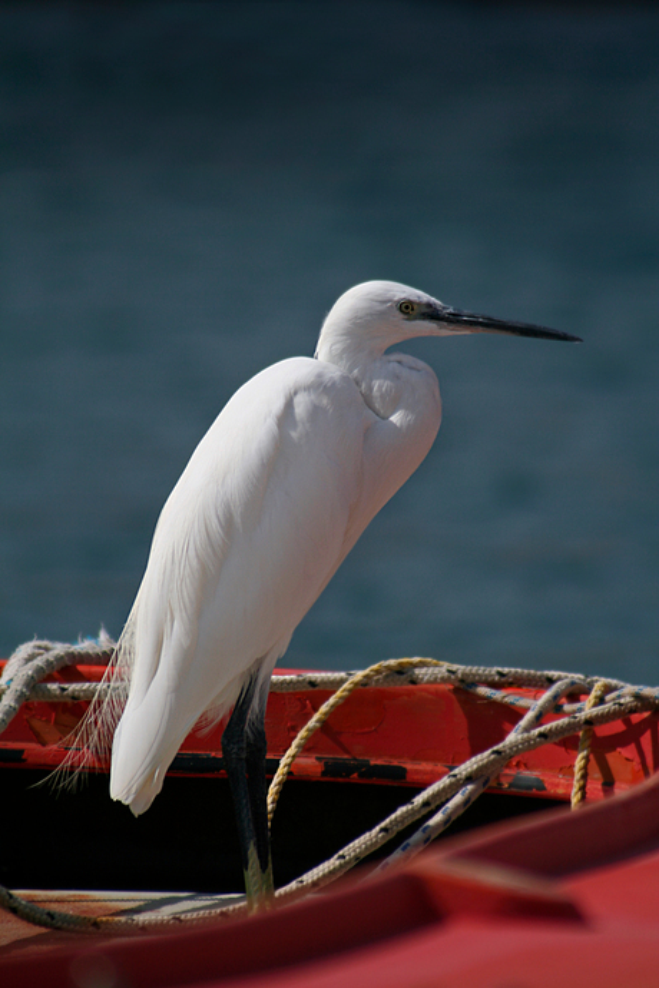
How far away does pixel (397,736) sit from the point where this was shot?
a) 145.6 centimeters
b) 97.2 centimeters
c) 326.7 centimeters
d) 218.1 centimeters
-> b)
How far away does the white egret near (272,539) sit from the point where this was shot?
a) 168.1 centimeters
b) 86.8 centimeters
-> b)
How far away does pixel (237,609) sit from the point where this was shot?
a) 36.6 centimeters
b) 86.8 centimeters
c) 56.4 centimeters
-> b)
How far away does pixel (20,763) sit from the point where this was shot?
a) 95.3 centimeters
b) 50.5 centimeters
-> a)
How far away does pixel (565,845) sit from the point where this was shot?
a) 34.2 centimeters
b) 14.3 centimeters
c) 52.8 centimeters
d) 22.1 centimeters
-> c)
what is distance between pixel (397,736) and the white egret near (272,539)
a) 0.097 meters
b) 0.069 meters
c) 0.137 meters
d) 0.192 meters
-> d)
